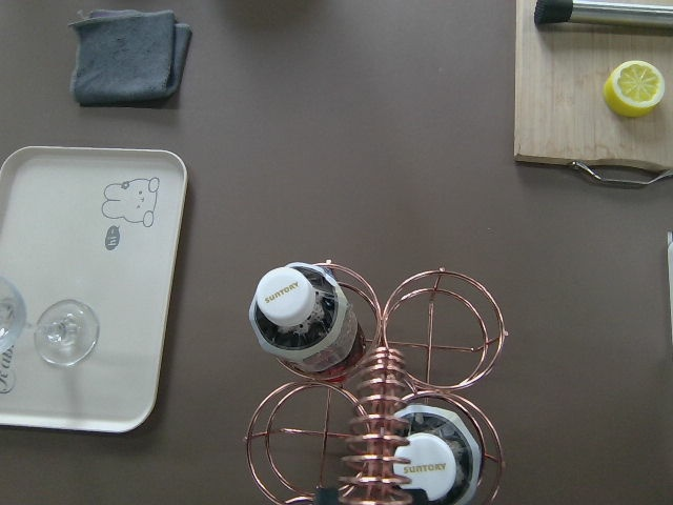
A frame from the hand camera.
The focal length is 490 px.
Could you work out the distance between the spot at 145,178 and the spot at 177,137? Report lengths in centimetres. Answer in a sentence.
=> From the spot at 145,178 to the spot at 177,137 it is 6.1 centimeters.
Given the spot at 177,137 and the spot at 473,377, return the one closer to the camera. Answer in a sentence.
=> Between the spot at 177,137 and the spot at 473,377, the one that comes first in depth is the spot at 473,377.
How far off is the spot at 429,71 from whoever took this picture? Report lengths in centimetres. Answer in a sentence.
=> The spot at 429,71 is at a depth of 58.6 centimeters.
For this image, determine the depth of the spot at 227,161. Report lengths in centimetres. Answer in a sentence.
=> Judging by eye, the spot at 227,161 is 56.8 centimeters from the camera.
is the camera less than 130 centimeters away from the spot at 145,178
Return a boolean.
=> True
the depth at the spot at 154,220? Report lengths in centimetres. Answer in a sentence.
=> From the viewpoint of this photo, the spot at 154,220 is 55.2 centimeters away.
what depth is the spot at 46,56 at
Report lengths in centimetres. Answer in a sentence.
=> From the lens, the spot at 46,56 is about 61.2 centimeters away.
